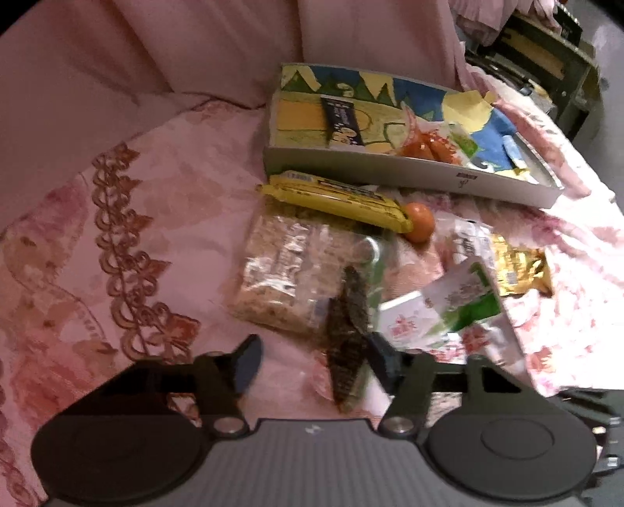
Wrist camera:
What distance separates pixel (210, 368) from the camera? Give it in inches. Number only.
3.3
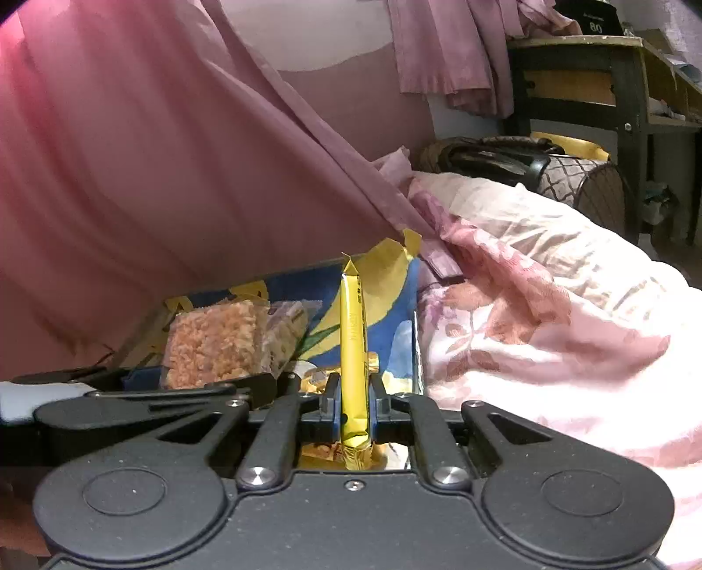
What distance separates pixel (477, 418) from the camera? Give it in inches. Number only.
3.1
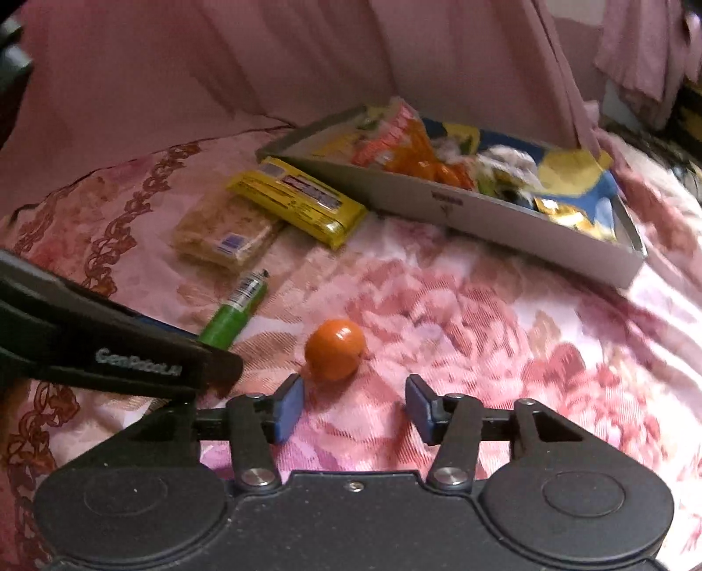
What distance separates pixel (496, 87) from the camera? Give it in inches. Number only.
15.5
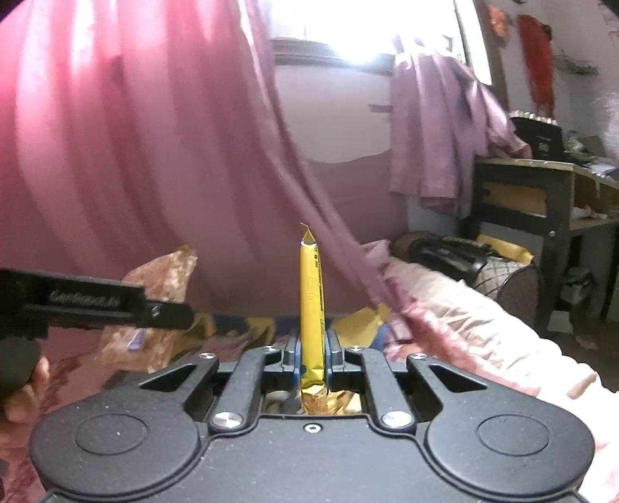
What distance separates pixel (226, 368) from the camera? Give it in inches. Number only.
3.5
